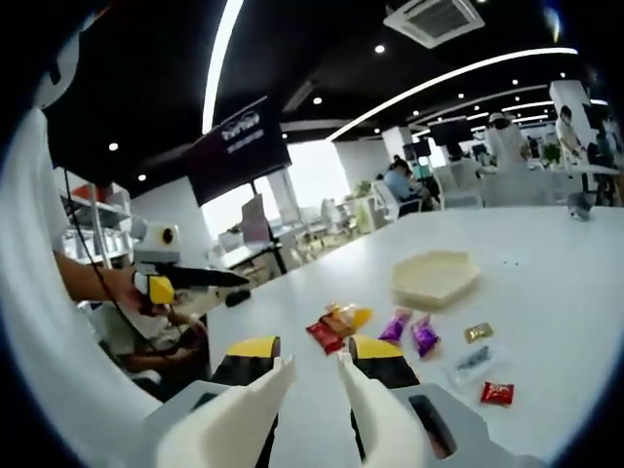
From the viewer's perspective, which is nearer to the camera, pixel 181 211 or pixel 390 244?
pixel 390 244

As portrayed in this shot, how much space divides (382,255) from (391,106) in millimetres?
5305

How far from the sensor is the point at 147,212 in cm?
338.3

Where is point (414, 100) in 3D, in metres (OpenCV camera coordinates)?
(2.494, -3.550, 3.878)

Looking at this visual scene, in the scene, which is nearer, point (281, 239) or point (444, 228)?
point (444, 228)

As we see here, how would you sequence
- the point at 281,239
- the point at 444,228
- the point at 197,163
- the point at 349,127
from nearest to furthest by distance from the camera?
the point at 444,228 < the point at 197,163 < the point at 281,239 < the point at 349,127

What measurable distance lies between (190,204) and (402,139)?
5820mm

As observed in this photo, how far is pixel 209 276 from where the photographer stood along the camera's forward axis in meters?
0.28

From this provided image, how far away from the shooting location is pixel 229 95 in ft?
7.82

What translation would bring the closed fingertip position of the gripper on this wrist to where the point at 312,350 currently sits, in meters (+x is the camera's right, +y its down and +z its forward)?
(-0.018, 0.135, 0.198)

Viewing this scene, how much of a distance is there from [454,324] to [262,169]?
878mm

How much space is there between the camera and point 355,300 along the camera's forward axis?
0.45m

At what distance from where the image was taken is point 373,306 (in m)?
0.40

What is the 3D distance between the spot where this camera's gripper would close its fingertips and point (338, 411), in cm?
16.4

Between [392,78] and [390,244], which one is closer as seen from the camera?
[390,244]

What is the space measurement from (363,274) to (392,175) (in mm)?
2127

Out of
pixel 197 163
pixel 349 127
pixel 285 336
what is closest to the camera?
pixel 285 336

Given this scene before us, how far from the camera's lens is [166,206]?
360.5 cm

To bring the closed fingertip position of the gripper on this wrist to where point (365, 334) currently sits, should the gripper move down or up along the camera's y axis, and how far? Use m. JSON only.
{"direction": "down", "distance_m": 0.107}

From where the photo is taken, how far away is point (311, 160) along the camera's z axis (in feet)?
17.34

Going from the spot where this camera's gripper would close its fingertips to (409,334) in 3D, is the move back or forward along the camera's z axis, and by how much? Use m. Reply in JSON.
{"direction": "forward", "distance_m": 0.155}

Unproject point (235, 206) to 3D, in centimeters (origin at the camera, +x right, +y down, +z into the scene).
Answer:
(-177.6, -77.6, 427.1)

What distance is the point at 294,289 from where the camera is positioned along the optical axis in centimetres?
62.8

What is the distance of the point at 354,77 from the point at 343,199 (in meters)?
2.69

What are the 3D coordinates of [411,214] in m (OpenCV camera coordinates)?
(0.572, -0.158, 1.134)

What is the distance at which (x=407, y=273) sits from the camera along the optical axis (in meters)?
0.46

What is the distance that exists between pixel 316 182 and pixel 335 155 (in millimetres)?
1135
